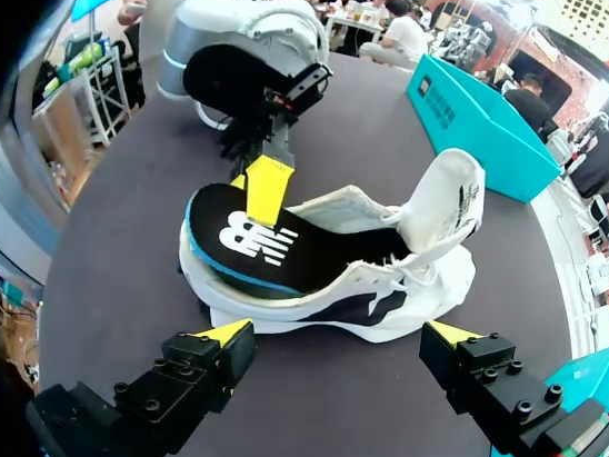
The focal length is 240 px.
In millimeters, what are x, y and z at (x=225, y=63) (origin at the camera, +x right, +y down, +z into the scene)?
(-66, -125, 139)

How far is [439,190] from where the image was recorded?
0.134m

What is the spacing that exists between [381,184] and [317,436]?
327 millimetres

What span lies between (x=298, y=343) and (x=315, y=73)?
0.743 feet

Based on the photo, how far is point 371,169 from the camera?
1.109 feet

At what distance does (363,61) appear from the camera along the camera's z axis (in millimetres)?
652

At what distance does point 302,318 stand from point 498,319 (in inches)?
11.39

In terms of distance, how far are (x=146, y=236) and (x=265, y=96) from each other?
0.688 feet

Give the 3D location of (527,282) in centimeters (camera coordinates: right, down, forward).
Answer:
(39.0, 9.4, 26.5)

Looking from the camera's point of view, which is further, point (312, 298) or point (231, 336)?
point (312, 298)

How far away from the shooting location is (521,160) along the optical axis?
11.25 inches

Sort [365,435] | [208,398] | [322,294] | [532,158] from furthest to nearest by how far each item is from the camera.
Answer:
[532,158] → [365,435] → [322,294] → [208,398]

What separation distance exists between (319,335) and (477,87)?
77.2 cm

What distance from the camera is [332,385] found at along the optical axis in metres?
0.183

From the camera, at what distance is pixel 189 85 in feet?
0.485

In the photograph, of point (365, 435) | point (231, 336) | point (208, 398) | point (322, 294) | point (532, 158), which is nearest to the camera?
point (208, 398)

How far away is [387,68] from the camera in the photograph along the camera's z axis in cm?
65.7

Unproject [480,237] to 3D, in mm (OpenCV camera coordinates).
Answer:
(282, 12, 300)

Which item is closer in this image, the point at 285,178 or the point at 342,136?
the point at 285,178

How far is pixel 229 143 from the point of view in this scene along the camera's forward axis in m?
0.207

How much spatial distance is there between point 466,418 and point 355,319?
0.212m

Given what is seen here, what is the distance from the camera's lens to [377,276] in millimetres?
138

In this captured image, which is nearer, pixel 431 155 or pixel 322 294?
pixel 322 294
